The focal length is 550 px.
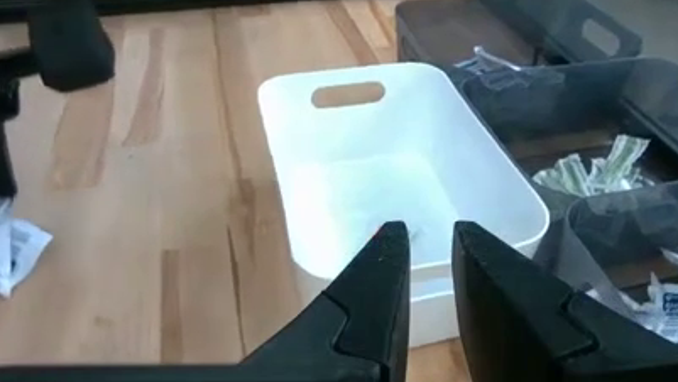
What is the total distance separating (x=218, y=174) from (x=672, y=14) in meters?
3.177

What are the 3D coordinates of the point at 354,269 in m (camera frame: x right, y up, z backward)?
(0.002, -0.012, -0.084)

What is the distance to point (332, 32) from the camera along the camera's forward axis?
0.642 metres

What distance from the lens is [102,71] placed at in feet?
1.117

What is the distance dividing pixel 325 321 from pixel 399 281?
0.016m

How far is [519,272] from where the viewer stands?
8.0 cm

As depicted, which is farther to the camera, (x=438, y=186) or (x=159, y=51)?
(x=159, y=51)

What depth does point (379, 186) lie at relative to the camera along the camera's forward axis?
1.392ft

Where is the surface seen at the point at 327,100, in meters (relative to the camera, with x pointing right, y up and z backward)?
(-0.008, 0.070, -0.426)

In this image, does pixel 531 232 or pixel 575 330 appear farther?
pixel 531 232

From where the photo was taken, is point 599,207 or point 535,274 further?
point 599,207

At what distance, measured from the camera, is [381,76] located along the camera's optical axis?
41.2cm

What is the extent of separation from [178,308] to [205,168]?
5.38 inches

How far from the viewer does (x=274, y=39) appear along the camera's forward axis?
2.063 ft

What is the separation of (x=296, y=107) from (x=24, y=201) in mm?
209

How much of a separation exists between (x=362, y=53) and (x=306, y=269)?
1.293ft

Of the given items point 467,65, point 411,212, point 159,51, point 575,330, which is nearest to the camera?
point 575,330

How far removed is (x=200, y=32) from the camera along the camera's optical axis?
64.3cm

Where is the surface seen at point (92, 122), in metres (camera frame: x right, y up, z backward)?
(-0.215, 0.061, -0.500)

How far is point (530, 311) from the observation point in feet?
0.223

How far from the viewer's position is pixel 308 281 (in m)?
0.267

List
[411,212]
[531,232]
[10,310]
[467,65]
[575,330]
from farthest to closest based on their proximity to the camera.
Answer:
1. [467,65]
2. [411,212]
3. [10,310]
4. [531,232]
5. [575,330]

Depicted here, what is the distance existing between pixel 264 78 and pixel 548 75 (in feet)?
0.912
